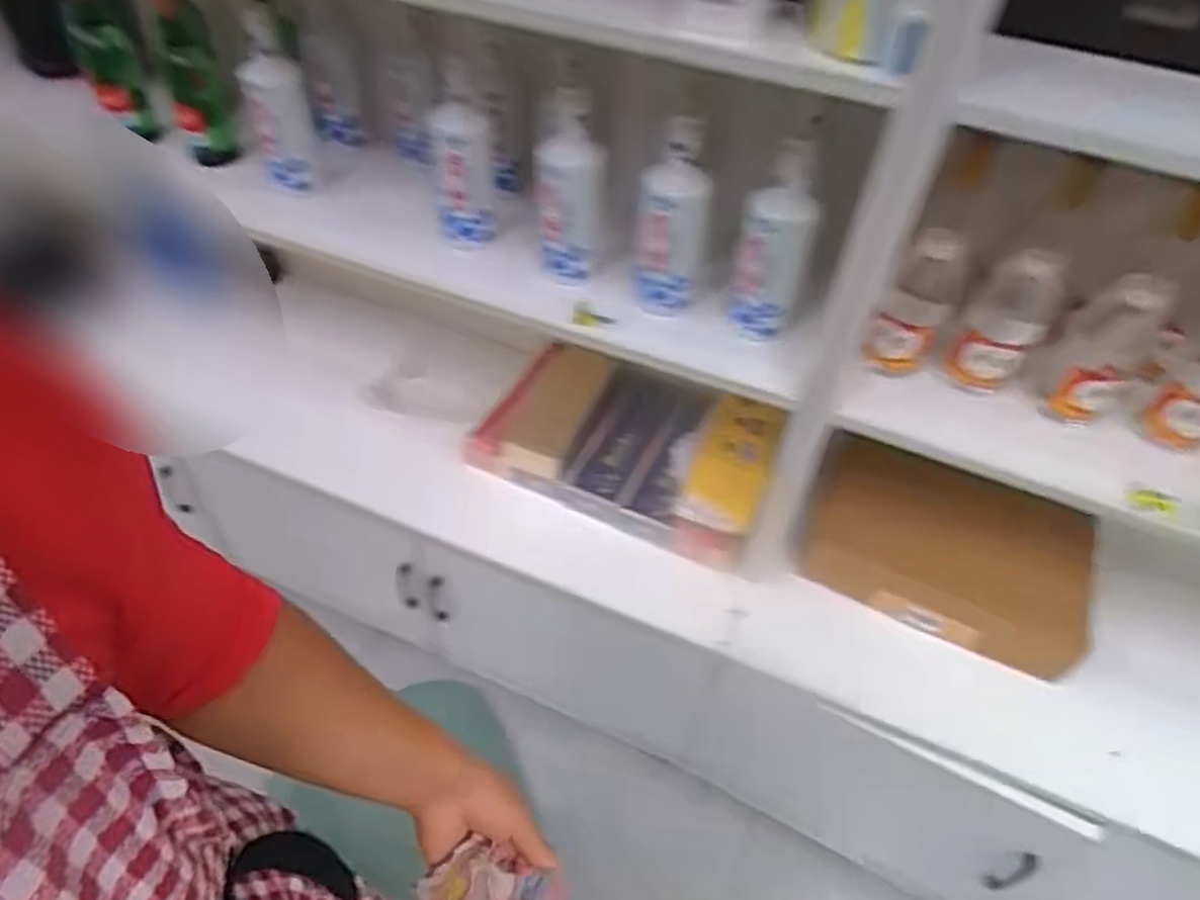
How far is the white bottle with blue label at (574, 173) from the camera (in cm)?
94.7
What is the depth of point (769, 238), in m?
0.83
